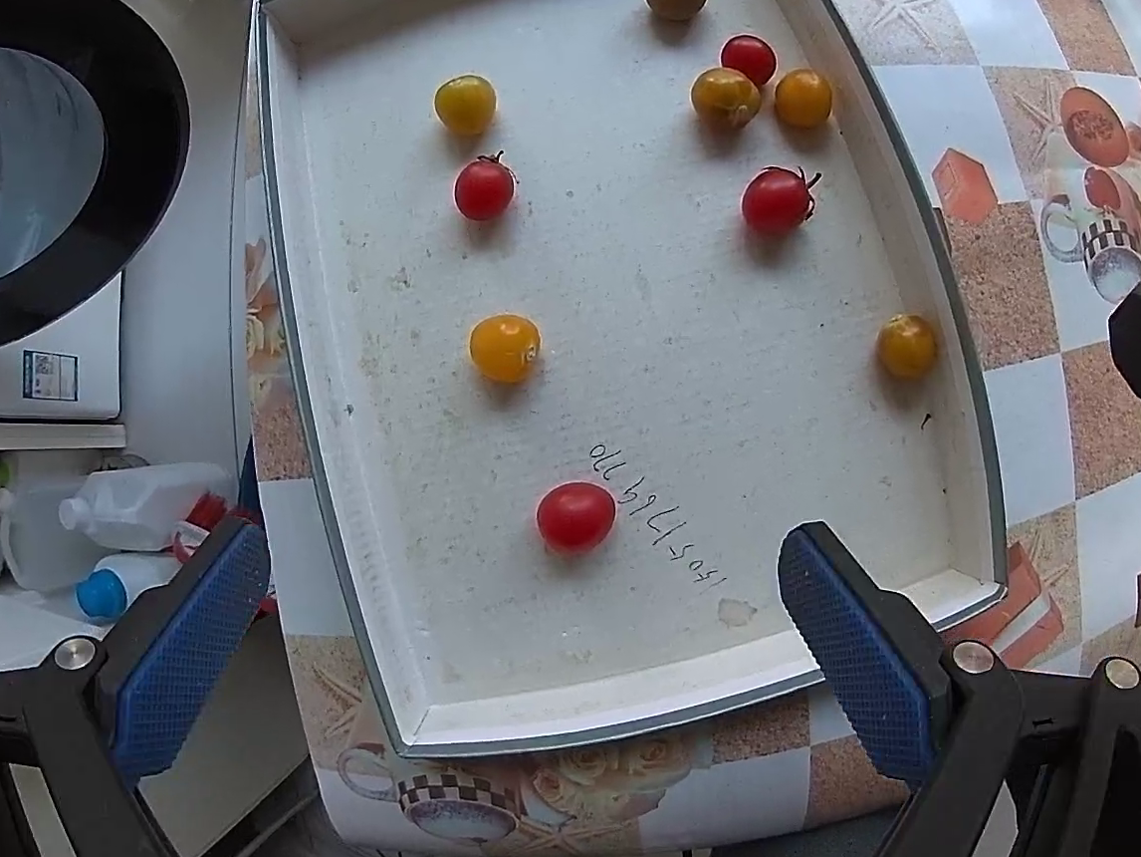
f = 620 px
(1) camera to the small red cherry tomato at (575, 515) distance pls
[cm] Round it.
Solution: 18
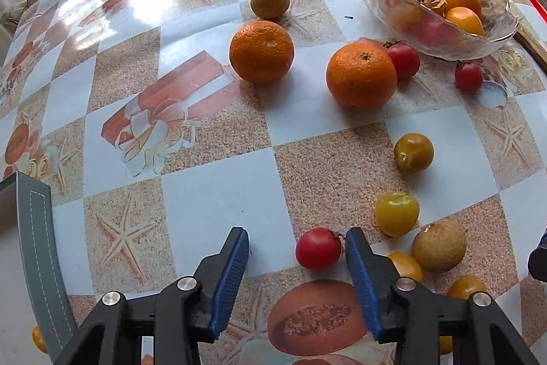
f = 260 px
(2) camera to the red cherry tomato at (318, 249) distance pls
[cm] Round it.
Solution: 11
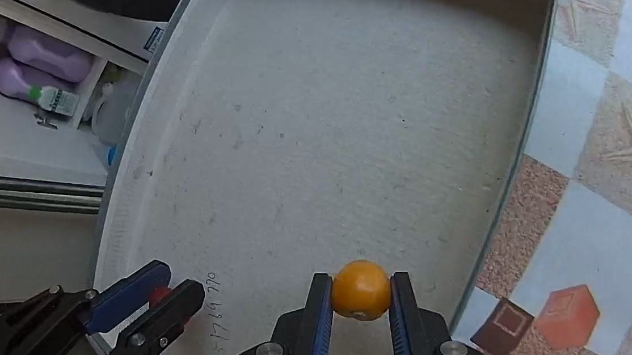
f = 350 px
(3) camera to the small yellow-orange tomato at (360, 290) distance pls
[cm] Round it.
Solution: 11
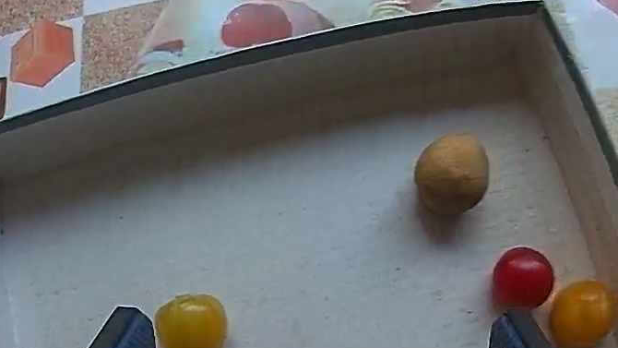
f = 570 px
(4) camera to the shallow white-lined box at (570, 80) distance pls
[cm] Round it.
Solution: 17
